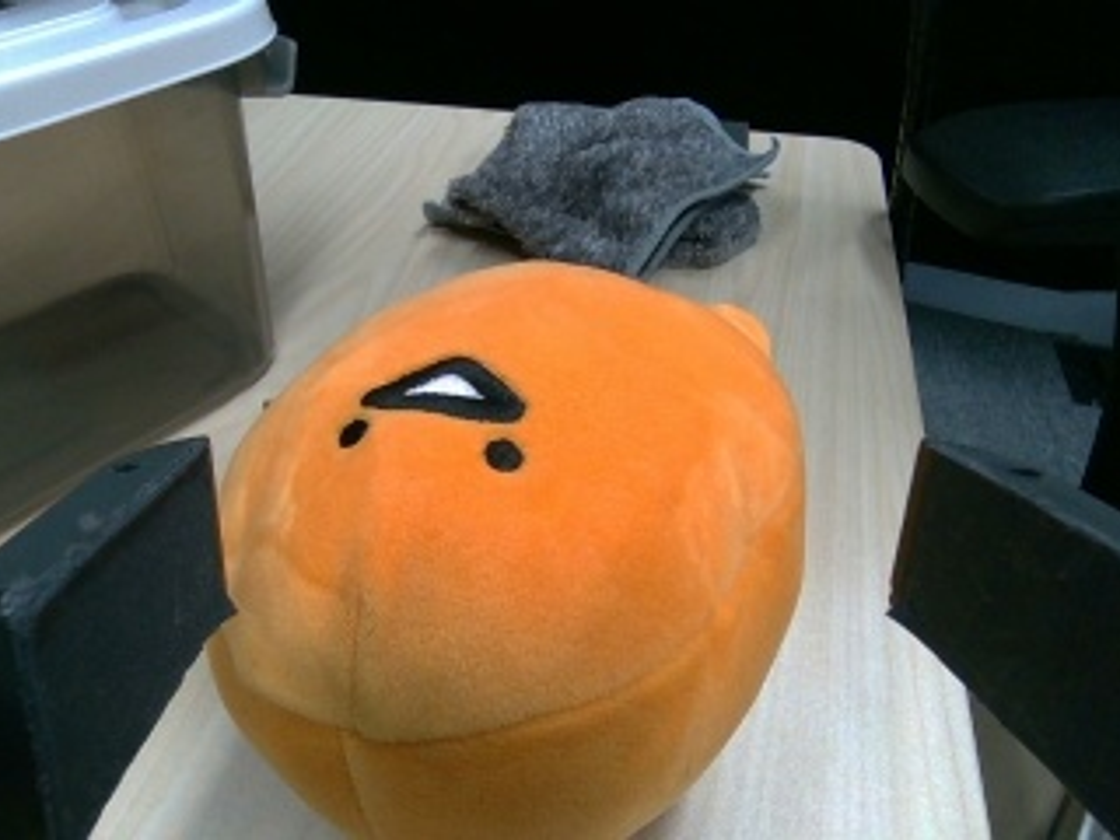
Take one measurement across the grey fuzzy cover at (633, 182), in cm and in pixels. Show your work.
Physical size ≈ 13.1 cm
Opposite edges: (492, 154), (753, 206)
Size in the image = √((753 - 492)² + (206 - 154)²) = 266 px
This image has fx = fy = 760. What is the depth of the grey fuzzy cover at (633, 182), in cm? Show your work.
Distance from the camera = focal length · physical size / size in the image = 760 · 13.1 / 266 = 37.4 cm
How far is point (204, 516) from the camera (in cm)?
8.8
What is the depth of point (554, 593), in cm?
10.6
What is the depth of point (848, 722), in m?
0.191
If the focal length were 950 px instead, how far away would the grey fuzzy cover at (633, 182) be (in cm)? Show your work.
Distance from the camera = focal length · physical size / size in the image = 950 · 13.1 / 266 = 46.8 cm
